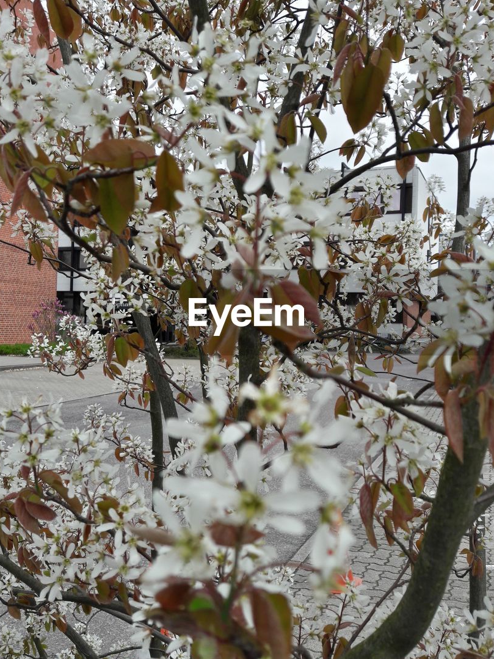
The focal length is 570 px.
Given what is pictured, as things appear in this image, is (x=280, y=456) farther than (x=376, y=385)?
No

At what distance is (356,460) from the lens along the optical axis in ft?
3.80

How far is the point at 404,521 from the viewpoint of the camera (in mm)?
1211

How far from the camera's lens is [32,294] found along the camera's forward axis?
18454 mm

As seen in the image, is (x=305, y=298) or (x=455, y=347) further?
(x=455, y=347)

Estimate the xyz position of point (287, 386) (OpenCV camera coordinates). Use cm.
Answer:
(16, 22, 222)

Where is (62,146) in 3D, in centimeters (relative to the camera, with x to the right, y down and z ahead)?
(-58, -58, 179)

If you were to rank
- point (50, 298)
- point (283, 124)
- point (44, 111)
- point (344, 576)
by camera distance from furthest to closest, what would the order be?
point (50, 298)
point (344, 576)
point (283, 124)
point (44, 111)

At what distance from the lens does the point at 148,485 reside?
607 centimetres

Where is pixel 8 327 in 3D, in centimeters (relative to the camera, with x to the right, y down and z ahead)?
(-743, -8, 1782)

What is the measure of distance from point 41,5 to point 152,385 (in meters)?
1.36

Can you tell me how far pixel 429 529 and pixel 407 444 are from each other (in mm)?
156

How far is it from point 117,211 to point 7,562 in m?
1.41

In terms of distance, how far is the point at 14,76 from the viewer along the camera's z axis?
84 cm

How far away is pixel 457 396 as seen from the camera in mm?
791

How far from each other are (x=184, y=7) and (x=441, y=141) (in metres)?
2.15

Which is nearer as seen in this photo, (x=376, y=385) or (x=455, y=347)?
(x=455, y=347)

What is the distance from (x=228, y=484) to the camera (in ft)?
1.71

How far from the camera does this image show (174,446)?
7.41 ft

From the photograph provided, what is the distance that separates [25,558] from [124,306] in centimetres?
92

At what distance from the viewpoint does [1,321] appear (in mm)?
17513

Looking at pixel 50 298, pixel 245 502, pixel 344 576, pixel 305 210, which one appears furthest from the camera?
pixel 50 298

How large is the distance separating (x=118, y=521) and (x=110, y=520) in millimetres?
150
